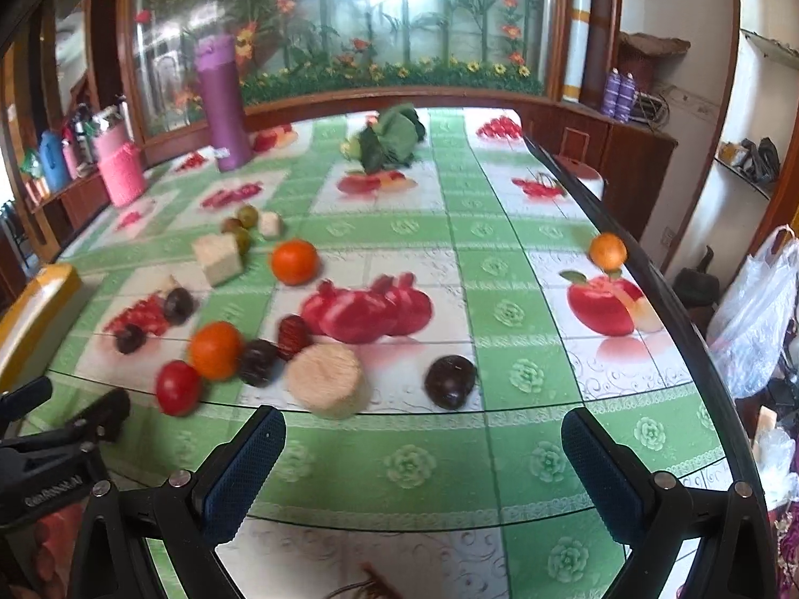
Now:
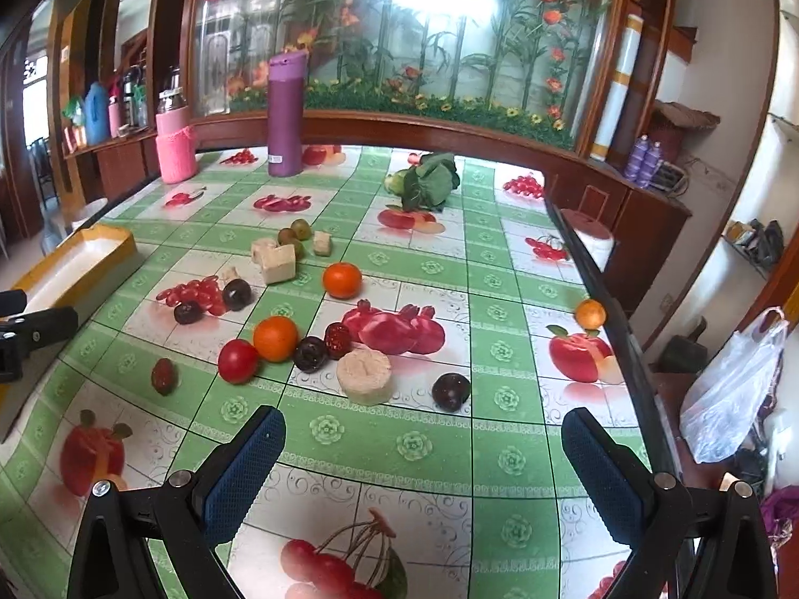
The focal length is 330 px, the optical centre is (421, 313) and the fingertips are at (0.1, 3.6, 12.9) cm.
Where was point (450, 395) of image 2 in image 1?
[448, 386]
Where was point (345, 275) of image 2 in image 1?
[296, 254]
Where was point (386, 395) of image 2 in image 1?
[361, 402]
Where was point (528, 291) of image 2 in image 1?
[527, 235]
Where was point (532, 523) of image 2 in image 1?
[588, 544]
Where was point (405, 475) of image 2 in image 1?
[404, 511]
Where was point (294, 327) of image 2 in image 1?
[233, 332]
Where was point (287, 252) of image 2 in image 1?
[224, 243]
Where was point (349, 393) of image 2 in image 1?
[310, 408]
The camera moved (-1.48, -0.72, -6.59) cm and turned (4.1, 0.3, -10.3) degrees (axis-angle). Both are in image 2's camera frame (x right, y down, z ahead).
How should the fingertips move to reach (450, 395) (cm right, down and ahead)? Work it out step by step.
In image 1: (448, 386)
Lens distortion: small
Corrected for the turn = (448, 386) rotated by (-4.1, -0.3, 10.3) degrees = (431, 415)
Shift in y = 415 - 395 = 20 px
Pixels from centre = 415 - 313 = 102 px
Depth = (focal length * move down - pixels from centre * move ahead) / shift = (330 * (-0.72) - 102 * (-6.59)) / 20 = (-237.6 - (-672.18)) / 20 = 434.58 / 20 = 21.7 cm
Right of the camera = (x - centre x) * depth / focal length = (450 - 421) * 21.7 / 330 = 1.9 cm
Down from the camera = (y - centre y) * depth / focal length = (395 - 313) * 21.7 / 330 = 5.4 cm
Offset = (right, down, depth) - fingertips = (1.9, 5.4, 21.7) - (0.1, 3.6, 12.9) = (1.8, 1.8, 8.8) cm
Between the fingers? no
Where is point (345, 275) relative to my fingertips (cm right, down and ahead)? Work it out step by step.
In image 1: (296, 254)
Lens distortion: too large to triangulate
Estimated depth: about 28.0 cm
Right of the camera = (x - centre x) * depth / focal length = (345 - 421) * 28.0 / 330 = -6.4 cm
Down from the camera = (y - centre y) * depth / focal length = (275 - 313) * 28.0 / 330 = -3.2 cm
Offset = (right, down, depth) - fingertips = (-6.4, -3.2, 28.0) - (0.1, 3.6, 12.9) = (-6.5, -6.8, 15.1) cm
Between the fingers? no
